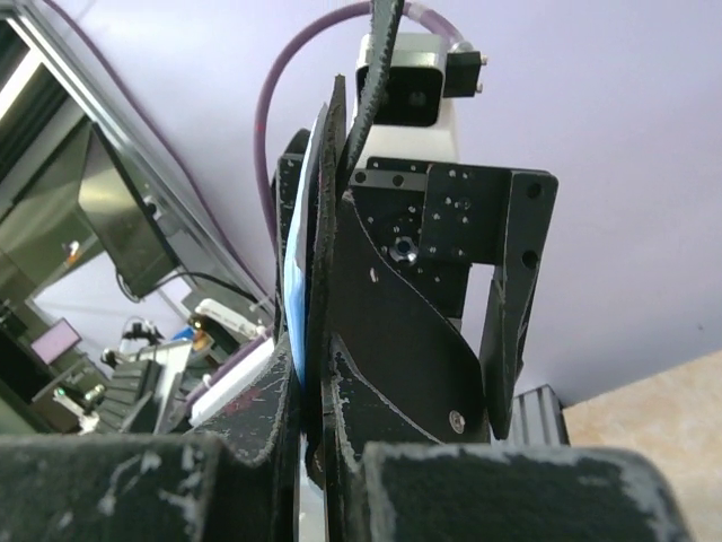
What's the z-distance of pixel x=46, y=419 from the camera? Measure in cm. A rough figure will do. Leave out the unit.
460
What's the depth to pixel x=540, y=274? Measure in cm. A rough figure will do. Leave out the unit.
69
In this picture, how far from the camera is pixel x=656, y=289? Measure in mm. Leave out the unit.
662
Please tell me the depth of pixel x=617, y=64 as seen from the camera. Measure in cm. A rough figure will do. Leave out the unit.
56
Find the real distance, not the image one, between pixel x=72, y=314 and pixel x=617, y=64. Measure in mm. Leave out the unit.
3744
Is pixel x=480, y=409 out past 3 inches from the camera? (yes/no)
yes
